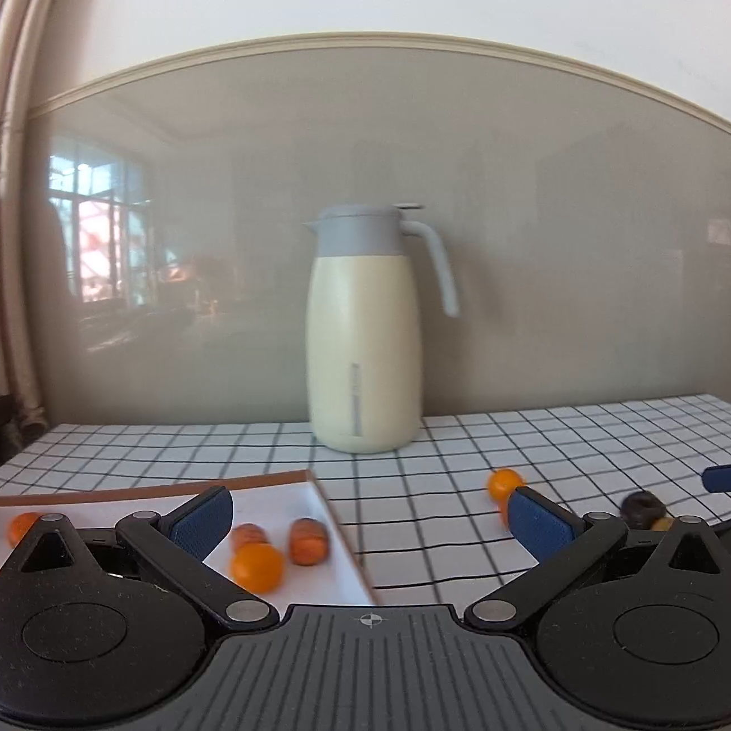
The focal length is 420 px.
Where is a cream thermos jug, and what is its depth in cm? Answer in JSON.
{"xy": [364, 328], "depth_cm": 43.5}
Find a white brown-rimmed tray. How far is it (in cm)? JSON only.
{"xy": [273, 501], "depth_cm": 33.1}
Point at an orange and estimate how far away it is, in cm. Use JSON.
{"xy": [257, 564], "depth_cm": 25.0}
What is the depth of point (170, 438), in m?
0.513
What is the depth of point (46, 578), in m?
0.056
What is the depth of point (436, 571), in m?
0.281
